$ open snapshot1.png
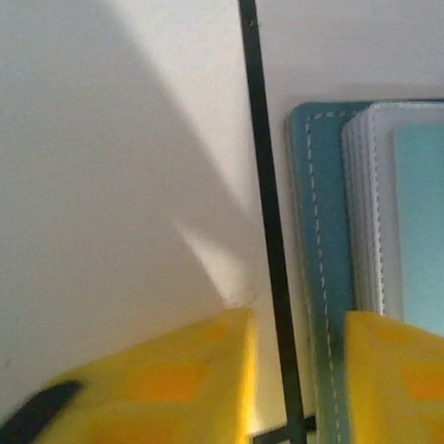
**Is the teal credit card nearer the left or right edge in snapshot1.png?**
Right

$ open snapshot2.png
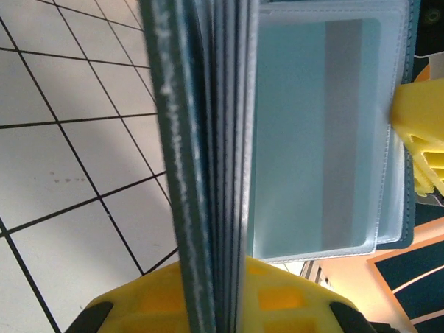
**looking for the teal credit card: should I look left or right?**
Right

